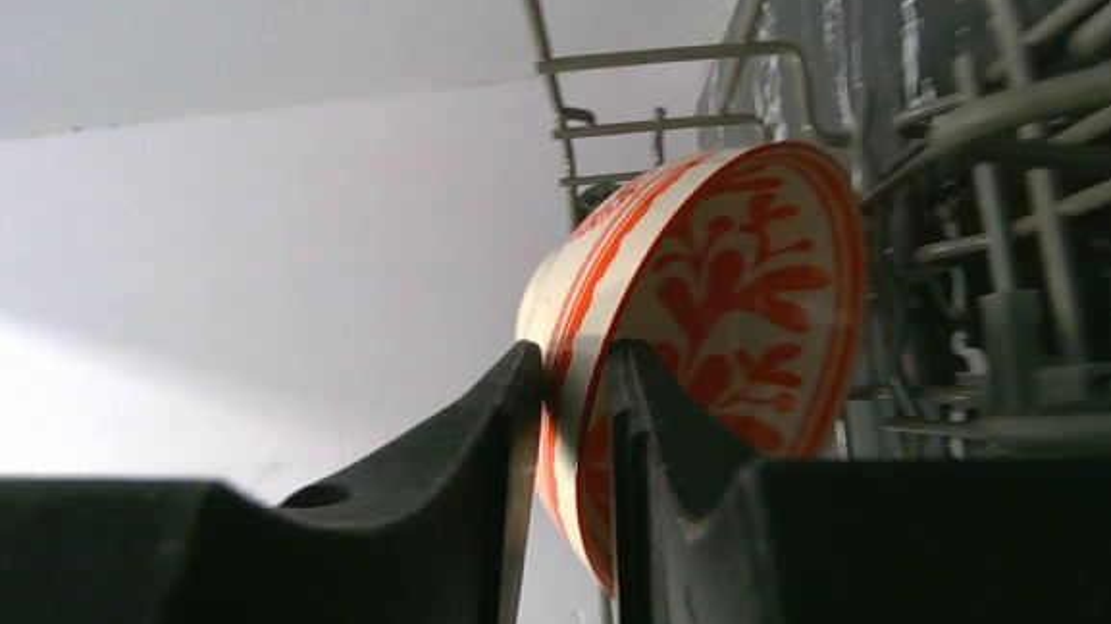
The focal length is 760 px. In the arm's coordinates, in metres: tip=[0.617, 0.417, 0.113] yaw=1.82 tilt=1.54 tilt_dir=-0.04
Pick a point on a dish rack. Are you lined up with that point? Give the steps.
Dish rack: at (1059, 386)
Going straight down, the gripper lands at: (576, 354)
Gap right in the picture ≈ -0.002 m
Gap up in the picture ≈ 0.021 m (as if seen from straight overhead; perspective puts the point's pixel below the landing spot)
Picture right, in the arm's axes = (cos(yaw), sin(yaw)) = (cos(1.82), sin(1.82)) = (-0.247, 0.969)
Picture up, in the arm's axes = (-sin(yaw), cos(yaw)) = (-0.969, -0.247)
Move = gap right × picture right + gap up × picture up = -0.002 × (-0.247, 0.969) + 0.021 × (-0.969, -0.247) = (-0.020, -0.007) m
Goal = tip + move = (0.617, 0.417) + (-0.020, -0.007) = (0.597, 0.410) m
Distance to move = √((-0.020)² + (-0.007)²) = 0.021 m
Lined up (within 0.02 m)? 0.021 ≥ 0.02, so no
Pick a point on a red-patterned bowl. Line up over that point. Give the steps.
Red-patterned bowl: at (724, 257)
Going straight down, the gripper lands at: (576, 354)
Gap right in the picture ≈ 0.003 m
Gap up in the picture ≈ -0.035 m (as if seen from straight overhead; perspective puts the point's pixel above the landing spot)
Picture right, in the arm's axes = (cos(yaw), sin(yaw)) = (cos(1.82), sin(1.82)) = (-0.247, 0.969)
Picture up, in the arm's axes = (-sin(yaw), cos(yaw)) = (-0.969, -0.247)
Move = gap right × picture right + gap up × picture up = 0.003 × (-0.247, 0.969) + (-0.035) × (-0.969, -0.247) = (0.033, 0.012) m
Goal = tip + move = (0.617, 0.417) + (0.033, 0.012) = (0.650, 0.429) m
Distance to move = √(0.033² + 0.012²) = 0.035 m
Lined up before the move (within 0.02 m)? 0.035 ≥ 0.02, so no
